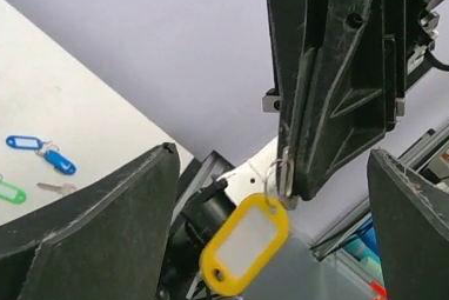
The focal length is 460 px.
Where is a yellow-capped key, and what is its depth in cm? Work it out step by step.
Pixel: (242, 247)
Edge pixels: (209, 286), (279, 202)
Size in the image = sqrt((279 - 209)^2 + (286 - 202)^2) = 109 px
Actual size: about 4.1 cm
Depth = focal length * actual size / size in the image = 460 * 4.1 / 109 = 17.3 cm
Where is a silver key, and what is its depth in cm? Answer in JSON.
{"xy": [54, 188], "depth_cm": 61.2}
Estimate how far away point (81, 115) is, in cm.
75.7
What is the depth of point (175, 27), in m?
0.879
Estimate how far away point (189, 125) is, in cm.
93.8
